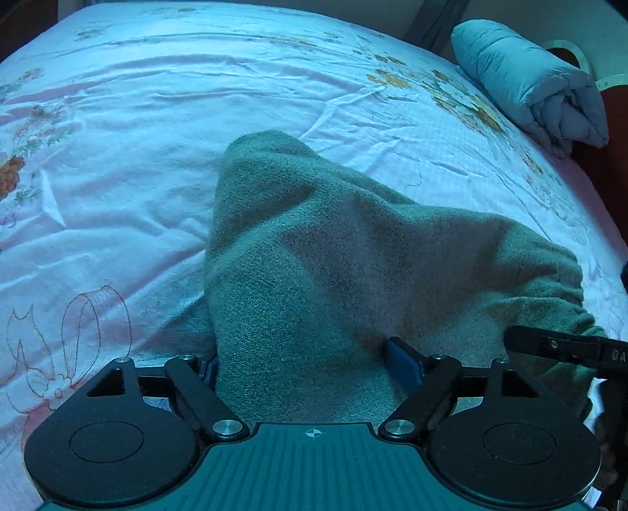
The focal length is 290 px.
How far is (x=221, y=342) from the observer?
112 millimetres

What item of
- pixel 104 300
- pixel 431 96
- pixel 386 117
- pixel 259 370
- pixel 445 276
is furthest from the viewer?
pixel 431 96

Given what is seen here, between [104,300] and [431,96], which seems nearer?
[104,300]

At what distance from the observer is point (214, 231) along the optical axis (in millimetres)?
146

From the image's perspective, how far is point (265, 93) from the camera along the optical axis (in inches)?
11.00

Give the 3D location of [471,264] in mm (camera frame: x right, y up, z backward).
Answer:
(101, 5, -170)

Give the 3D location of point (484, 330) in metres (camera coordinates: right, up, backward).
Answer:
(0.110, -0.038, -0.166)

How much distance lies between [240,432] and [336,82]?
42.2cm

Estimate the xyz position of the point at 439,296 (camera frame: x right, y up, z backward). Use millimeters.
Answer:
(73, -14, -160)

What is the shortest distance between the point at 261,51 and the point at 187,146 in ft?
0.918

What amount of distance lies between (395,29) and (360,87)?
54.13 inches

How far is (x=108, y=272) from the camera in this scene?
14.2 cm

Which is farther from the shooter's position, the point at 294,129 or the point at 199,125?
the point at 294,129

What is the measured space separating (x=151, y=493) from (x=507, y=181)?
501mm

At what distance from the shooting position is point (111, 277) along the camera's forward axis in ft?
0.462

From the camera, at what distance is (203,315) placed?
0.149m

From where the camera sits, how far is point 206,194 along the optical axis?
0.622 ft

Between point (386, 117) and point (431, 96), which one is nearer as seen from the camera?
point (386, 117)

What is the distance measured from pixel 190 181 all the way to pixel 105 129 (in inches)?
5.07

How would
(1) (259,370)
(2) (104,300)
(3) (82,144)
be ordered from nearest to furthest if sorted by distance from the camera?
(1) (259,370) → (2) (104,300) → (3) (82,144)

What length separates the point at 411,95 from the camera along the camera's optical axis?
41.7 centimetres

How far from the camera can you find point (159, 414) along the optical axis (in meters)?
0.061

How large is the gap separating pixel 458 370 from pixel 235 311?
87 millimetres
